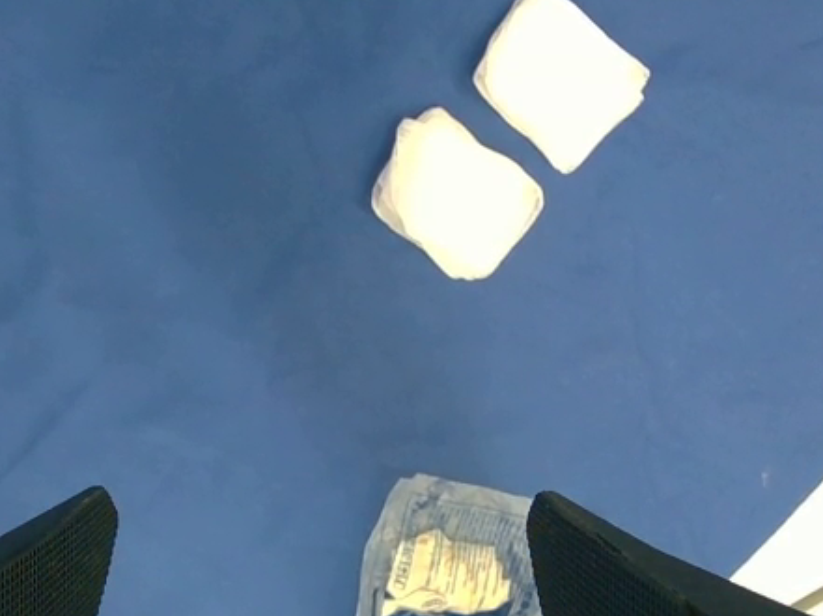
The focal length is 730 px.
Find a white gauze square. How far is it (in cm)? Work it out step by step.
Position in the image: (551, 71)
Edge pixels: (502, 23), (611, 127)
Size in pixels = √((611 - 502)² + (127 - 23)²) = 151 px
Actual size ≈ 6.7 cm
Distance from the camera = focal length × actual size / size in pixels = 730 × 6.7 / 151 = 32.4 cm
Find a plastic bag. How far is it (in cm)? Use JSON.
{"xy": [448, 570], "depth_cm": 38.6}
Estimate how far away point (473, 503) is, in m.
0.39
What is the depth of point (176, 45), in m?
0.31
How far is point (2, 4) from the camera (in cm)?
30.2
